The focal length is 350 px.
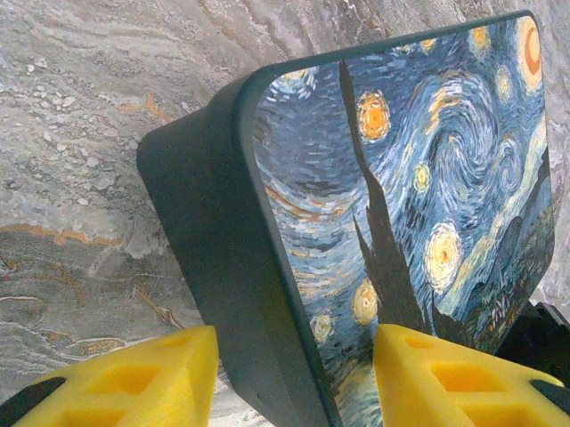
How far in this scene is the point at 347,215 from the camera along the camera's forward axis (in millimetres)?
83

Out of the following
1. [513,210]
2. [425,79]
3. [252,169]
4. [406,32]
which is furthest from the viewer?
[406,32]

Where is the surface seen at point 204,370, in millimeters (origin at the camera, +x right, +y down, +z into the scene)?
(-20, 37, 83)

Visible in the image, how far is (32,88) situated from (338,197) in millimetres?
98

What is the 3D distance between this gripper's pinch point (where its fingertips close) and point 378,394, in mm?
26

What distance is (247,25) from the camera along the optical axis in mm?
150

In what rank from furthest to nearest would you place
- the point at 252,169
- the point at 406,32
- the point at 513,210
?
the point at 406,32
the point at 513,210
the point at 252,169

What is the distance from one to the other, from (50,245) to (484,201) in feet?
0.495

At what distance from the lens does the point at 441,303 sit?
113mm

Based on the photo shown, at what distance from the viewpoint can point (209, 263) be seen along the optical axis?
4.09 inches

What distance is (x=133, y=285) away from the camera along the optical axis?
125 mm

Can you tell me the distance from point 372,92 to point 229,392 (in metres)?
0.135

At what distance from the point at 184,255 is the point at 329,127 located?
71mm

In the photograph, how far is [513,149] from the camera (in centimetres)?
14.5

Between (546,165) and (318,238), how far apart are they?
15.8 centimetres

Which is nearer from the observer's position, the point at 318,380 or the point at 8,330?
the point at 318,380

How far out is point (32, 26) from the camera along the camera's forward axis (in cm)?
10.4

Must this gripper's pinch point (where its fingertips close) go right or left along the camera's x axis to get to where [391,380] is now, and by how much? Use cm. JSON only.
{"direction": "right", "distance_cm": 2.2}

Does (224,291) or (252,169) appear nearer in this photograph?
(252,169)

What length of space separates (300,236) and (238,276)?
0.024m

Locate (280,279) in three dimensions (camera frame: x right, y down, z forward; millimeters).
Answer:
(-2, 14, 73)

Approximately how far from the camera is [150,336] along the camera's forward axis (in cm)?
12.9

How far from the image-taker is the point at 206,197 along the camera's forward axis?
85 millimetres

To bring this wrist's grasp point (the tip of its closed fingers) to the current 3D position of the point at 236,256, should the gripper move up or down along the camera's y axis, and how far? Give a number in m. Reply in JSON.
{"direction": "up", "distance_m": 0.025}

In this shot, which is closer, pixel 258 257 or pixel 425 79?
pixel 258 257

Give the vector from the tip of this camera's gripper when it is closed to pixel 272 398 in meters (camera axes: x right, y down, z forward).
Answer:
(-0.007, 0.024, 0.019)

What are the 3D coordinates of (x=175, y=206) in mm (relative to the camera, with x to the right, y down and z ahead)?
(-35, -2, 107)
